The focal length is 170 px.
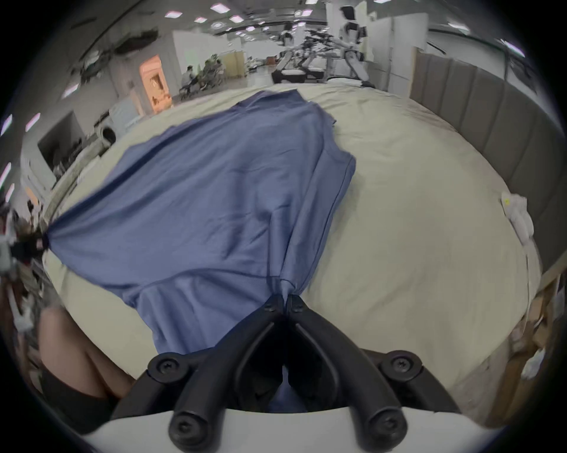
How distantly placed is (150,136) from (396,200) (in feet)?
2.444

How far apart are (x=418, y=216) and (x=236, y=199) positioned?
9.21 inches

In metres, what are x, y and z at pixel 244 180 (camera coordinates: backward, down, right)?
(-0.252, -0.072, -0.060)

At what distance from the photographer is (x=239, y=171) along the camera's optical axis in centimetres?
26.3

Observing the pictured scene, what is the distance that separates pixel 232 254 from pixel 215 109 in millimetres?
493

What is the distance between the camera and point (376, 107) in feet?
1.088

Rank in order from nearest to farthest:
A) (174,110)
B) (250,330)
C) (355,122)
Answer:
(250,330), (355,122), (174,110)

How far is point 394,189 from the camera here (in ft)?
0.539

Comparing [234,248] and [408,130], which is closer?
[234,248]

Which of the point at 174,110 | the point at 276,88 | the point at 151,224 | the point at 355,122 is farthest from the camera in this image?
the point at 174,110

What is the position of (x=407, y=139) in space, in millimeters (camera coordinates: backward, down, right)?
(-226, -160, 229)

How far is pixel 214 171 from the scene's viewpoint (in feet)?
0.879

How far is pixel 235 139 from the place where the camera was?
0.308 metres

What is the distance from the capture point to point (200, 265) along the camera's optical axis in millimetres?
192

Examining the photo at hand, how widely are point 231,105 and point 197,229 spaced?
44.2 centimetres

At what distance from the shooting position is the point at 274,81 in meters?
2.730

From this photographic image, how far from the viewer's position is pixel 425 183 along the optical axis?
16.1 centimetres

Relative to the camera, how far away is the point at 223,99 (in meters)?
0.539

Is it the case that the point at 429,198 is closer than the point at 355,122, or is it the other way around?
the point at 429,198

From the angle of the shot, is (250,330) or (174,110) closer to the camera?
(250,330)

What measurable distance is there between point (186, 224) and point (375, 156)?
0.290 meters

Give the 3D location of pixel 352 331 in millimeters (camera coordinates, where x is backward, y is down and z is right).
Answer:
(-115, 87, 57)

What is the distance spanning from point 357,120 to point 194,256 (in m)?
0.372
